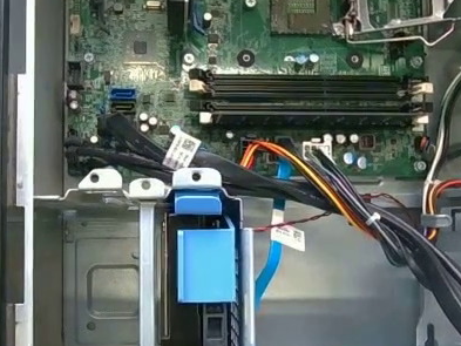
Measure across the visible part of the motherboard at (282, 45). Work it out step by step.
Actual size ~ 24.3 cm
Endpoints: (67, 45), (424, 45)
Apparent size = 424 - 67 = 357 px
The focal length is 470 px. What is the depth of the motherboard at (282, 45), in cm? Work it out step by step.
Distance = focal length * actual size / apparent size = 470 * 24.3 / 357 = 32.0 cm
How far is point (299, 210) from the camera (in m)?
0.278
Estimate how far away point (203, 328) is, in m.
0.169
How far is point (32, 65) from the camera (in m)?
0.157
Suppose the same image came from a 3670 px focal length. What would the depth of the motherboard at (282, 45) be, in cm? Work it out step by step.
Distance = focal length * actual size / apparent size = 3670 * 24.3 / 357 = 249.8 cm
